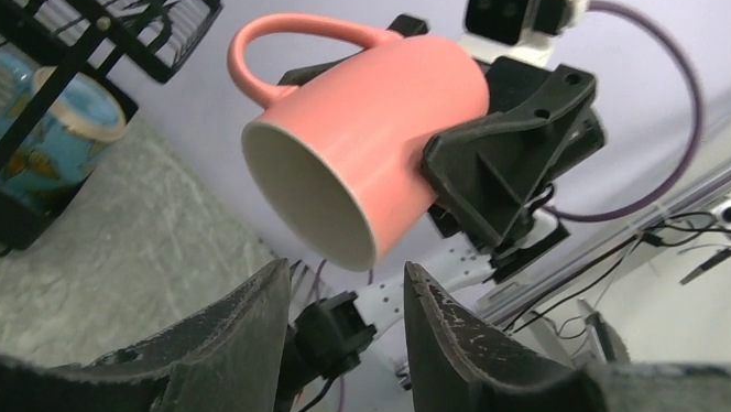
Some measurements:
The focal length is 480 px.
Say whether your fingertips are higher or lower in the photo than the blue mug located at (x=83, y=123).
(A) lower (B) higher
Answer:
(A)
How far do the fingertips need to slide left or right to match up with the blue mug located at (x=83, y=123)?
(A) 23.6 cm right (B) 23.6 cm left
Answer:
(B)
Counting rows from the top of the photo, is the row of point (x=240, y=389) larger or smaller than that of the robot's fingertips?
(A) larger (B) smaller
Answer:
(A)
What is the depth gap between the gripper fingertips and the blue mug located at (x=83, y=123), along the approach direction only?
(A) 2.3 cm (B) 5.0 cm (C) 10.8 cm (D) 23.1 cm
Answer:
(D)
